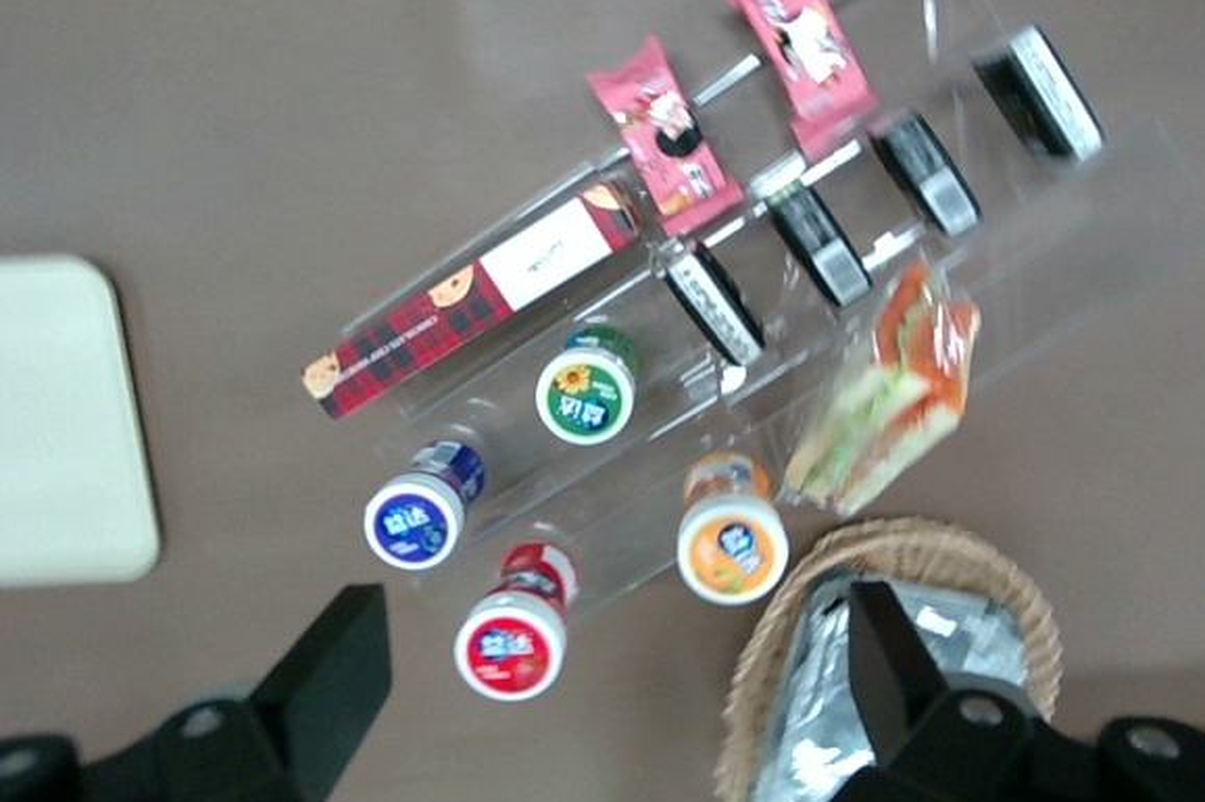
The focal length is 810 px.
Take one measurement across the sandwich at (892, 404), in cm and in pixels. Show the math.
Real span: about 14.2 cm
Edge pixels: (834, 511), (952, 296)
Apparent span = sqrt((952 - 834)^2 + (511 - 296)^2) = 245 px
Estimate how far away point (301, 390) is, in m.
0.637
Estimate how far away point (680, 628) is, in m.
0.664
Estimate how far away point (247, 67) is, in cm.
59.3
